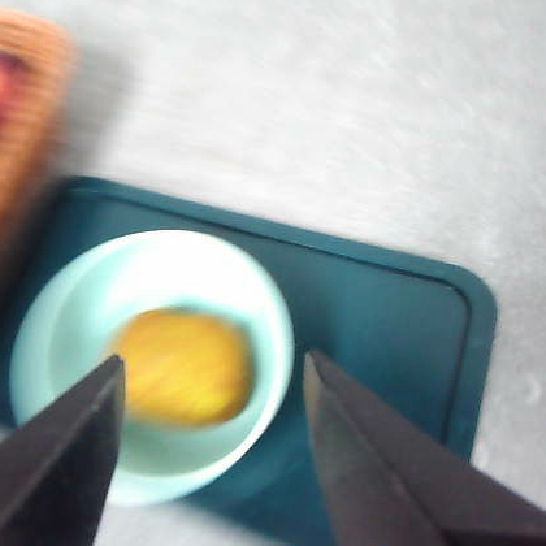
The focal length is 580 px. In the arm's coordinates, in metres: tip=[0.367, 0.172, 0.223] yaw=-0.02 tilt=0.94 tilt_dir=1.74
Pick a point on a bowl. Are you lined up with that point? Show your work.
Bowl: at (137, 273)
Going straight down, the gripper lands at: (307, 496)
Offset right in the picture ~ -0.078 m
Offset up in the picture ~ 0.104 m
Picture right, in the arm's axes = (cos(yaw), sin(yaw)) = (cos(-0.02), sin(-0.02)) = (1.000, -0.020)
Picture up, in the arm's axes = (-sin(yaw), cos(yaw)) = (0.020, 1.000)
Move = offset right * picture right + offset up * picture up = -0.078 * (1.000, -0.020) + 0.104 * (0.020, 1.000) = (-0.076, 0.106) m
New position = tip + move = (0.367, 0.172) + (-0.076, 0.106) = (0.291, 0.278) m
Length of the move = sqrt((-0.076)**2 + 0.106**2) = 0.130 m
Lined up (within 0.02 m)? 0.130 >= 0.02, so no
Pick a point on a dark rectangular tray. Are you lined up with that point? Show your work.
Dark rectangular tray: at (404, 321)
Going straight down, the gripper lands at: (307, 496)
Offset right in the picture ~ 0.057 m
Offset up in the picture ~ 0.080 m
Picture right, in the arm's axes = (cos(yaw), sin(yaw)) = (cos(-0.02), sin(-0.02)) = (1.000, -0.020)
Picture up, in the arm's axes = (-sin(yaw), cos(yaw)) = (0.020, 1.000)
Move = offset right * picture right + offset up * picture up = 0.057 * (1.000, -0.020) + 0.080 * (0.020, 1.000) = (0.059, 0.079) m
New position = tip + move = (0.367, 0.172) + (0.059, 0.079) = (0.426, 0.251) m
Length of the move = sqrt(0.059**2 + 0.079**2) = 0.099 m
Lined up (within 0.02 m)? 0.099 >= 0.02, so no
